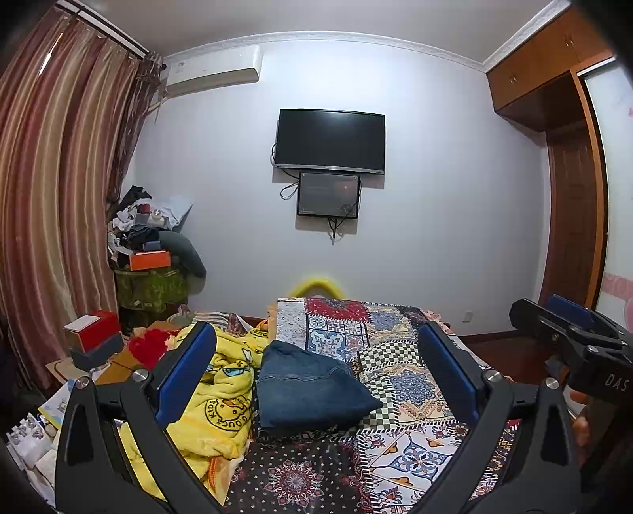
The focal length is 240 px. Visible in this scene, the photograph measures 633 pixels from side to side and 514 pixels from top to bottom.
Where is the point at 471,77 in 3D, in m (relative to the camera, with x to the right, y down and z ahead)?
(1.360, -1.569, 1.381)

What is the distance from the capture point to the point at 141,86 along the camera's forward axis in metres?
1.232

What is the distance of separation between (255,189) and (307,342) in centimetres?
119.8

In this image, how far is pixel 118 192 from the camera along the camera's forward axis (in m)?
1.423

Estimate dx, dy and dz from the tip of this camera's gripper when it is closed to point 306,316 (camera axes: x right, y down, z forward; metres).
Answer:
(-0.035, 0.176, 0.691)

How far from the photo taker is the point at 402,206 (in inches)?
62.51

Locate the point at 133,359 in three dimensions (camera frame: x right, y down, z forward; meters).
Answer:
(-0.571, 0.324, 0.548)

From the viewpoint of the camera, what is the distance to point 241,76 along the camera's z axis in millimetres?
1414

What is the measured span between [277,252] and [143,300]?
3.222ft

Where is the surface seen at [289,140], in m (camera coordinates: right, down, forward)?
(-0.186, -0.761, 1.479)

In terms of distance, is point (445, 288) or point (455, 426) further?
point (445, 288)

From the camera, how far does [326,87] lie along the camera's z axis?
146.6cm

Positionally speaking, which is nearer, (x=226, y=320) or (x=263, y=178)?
(x=226, y=320)

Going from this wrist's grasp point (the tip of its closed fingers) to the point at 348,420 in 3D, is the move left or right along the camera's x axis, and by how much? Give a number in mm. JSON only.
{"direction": "right", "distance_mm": 63}

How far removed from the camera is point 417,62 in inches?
54.83

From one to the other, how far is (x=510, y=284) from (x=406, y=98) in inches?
70.21

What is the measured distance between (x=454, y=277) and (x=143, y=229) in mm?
2236

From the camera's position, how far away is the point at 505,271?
1641 millimetres

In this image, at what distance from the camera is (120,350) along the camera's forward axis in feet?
2.485

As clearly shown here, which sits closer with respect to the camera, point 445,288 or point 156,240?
point 156,240

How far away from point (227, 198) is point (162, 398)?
171.5 centimetres

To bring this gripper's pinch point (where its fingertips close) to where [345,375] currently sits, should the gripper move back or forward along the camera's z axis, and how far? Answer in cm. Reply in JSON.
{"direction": "forward", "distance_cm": 36.4}

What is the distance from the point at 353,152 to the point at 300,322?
3.846ft

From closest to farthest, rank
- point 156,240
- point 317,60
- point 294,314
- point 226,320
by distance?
point 294,314 → point 226,320 → point 156,240 → point 317,60

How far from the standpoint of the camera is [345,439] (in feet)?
1.289

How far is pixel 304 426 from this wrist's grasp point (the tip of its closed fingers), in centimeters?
38.5

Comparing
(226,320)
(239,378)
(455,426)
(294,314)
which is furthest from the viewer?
(226,320)
